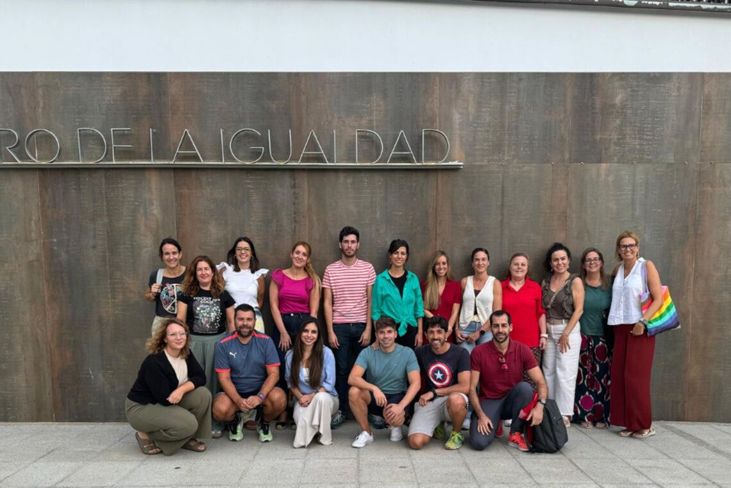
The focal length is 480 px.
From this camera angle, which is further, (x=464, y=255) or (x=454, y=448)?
(x=464, y=255)

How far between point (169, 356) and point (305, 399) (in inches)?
50.4

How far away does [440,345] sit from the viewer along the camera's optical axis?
445cm

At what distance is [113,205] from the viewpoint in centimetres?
531

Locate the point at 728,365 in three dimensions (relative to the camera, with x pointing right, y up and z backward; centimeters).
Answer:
(414, -138, -542)

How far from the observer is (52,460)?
4.22 meters

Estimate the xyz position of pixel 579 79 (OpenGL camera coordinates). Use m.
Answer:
(2.40, 1.84, -5.32)

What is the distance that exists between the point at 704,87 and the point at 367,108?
3756 mm

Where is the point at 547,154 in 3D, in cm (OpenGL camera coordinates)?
(206, 101, -537)

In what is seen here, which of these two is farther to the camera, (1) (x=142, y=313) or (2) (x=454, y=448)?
(1) (x=142, y=313)

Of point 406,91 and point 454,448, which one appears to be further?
point 406,91

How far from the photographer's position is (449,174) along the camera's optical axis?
539cm

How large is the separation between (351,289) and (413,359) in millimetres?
1005

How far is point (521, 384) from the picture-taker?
14.3 ft

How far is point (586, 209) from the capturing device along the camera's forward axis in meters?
5.39

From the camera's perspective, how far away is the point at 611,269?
214 inches

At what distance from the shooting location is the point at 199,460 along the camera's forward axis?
4.14 m

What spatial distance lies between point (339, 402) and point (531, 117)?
12.4 ft

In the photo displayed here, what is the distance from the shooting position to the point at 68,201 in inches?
209

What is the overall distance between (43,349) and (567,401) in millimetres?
5744

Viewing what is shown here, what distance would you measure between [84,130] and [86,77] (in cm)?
57
